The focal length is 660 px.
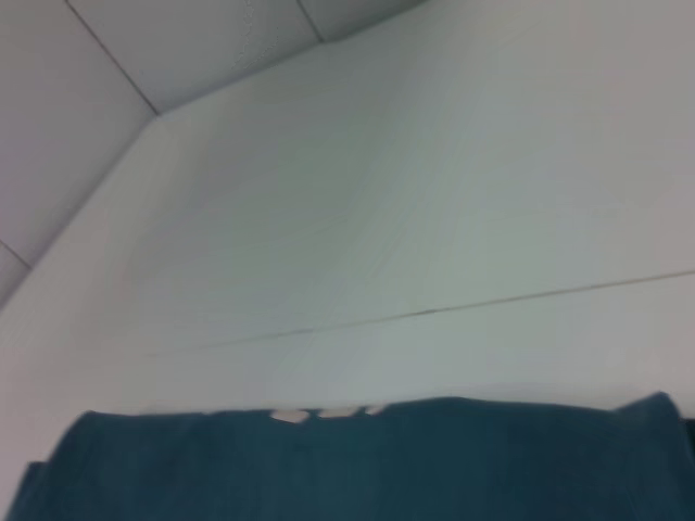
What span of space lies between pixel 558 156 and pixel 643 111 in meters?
0.066

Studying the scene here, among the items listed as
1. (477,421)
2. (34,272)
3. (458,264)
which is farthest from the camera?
(34,272)

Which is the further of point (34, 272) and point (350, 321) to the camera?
point (34, 272)

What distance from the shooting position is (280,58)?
3.397 ft

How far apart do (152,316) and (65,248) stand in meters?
0.387

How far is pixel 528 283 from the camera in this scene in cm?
42.1

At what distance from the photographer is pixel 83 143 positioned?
1104 mm

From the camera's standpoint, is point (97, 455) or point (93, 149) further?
point (93, 149)

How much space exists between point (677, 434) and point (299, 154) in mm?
546

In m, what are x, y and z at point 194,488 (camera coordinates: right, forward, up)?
(-0.108, 0.450, -0.153)

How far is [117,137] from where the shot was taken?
1159 millimetres

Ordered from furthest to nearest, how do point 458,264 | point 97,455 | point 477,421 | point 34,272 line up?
1. point 34,272
2. point 97,455
3. point 458,264
4. point 477,421

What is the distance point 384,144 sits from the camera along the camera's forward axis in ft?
2.176

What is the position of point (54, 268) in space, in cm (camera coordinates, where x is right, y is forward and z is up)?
(-42.4, 94.3, -0.7)

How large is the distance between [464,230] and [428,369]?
12.7 centimetres

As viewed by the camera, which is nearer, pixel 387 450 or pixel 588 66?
pixel 387 450

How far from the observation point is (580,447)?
0.322 meters

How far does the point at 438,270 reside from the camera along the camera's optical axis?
0.477 m

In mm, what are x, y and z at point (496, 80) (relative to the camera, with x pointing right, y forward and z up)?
(137, 635, 176)

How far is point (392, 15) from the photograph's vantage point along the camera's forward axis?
91.6cm

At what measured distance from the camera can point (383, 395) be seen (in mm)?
418

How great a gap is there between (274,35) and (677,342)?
821mm

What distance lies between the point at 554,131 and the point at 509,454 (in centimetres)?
28.5
